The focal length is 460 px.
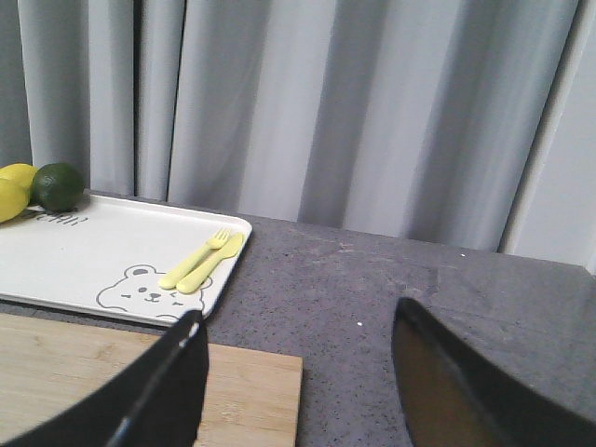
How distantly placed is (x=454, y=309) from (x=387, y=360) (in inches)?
5.80

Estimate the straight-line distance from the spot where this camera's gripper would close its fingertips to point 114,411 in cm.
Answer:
5.5

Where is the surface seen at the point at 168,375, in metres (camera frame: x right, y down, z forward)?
(-0.023, 0.029, 0.082)

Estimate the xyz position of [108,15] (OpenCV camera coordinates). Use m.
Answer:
(-0.261, -0.276, 0.646)

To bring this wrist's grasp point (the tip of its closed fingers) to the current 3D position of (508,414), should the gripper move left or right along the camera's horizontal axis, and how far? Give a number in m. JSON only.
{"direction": "right", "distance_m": 0.027}

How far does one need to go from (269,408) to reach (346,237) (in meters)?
0.38

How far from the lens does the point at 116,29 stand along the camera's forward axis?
2.161 ft

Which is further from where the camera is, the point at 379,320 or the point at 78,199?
the point at 78,199

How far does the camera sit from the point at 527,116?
651mm

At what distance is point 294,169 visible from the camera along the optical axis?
2.425ft

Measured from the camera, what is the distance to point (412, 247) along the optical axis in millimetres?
713

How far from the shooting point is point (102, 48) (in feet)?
2.21

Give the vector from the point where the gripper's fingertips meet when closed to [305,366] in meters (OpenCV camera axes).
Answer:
(0.007, 0.116, 0.325)

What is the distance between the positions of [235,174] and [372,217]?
0.25m

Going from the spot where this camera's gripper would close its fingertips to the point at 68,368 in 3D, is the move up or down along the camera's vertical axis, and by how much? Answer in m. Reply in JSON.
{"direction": "down", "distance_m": 0.096}

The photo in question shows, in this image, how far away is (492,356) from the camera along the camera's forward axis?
490mm

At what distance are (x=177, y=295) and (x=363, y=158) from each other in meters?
0.37

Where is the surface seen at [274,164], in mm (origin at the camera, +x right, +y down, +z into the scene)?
(-35, -80, 755)

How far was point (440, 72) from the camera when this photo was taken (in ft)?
2.11

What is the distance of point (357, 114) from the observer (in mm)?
712

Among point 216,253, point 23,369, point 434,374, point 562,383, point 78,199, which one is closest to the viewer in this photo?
point 434,374

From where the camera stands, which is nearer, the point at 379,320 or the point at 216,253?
the point at 379,320

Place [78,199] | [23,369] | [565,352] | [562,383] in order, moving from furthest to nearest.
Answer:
1. [78,199]
2. [565,352]
3. [562,383]
4. [23,369]

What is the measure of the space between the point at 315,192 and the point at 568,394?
1.435 ft

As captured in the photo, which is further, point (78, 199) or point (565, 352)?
point (78, 199)

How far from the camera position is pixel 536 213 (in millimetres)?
690

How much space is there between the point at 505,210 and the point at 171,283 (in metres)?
0.51
